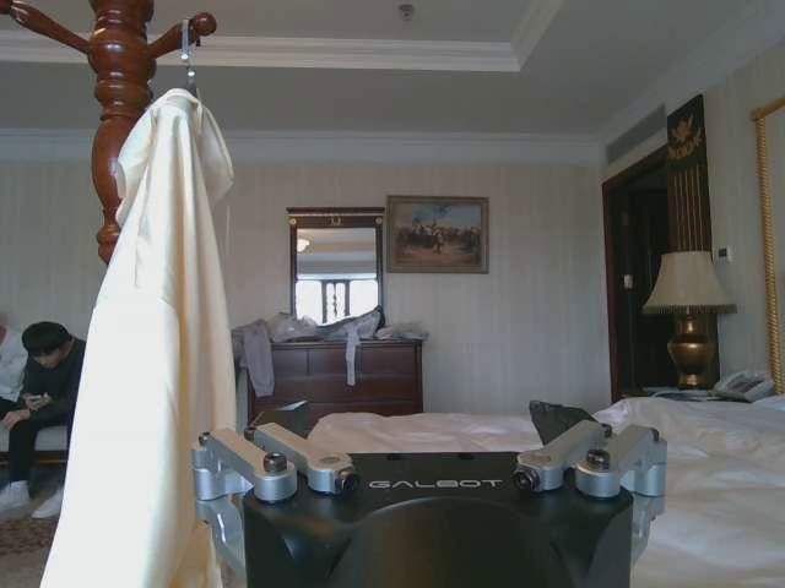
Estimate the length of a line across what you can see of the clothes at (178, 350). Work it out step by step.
Actual size ≈ 13.9 cm
Edge pixels: (89, 334), (231, 360)
Apparent size = sqrt((231 - 89)^2 + (360 - 334)^2) = 144 px
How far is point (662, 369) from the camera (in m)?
3.638
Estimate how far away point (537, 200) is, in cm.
392.0
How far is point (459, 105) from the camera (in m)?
3.390
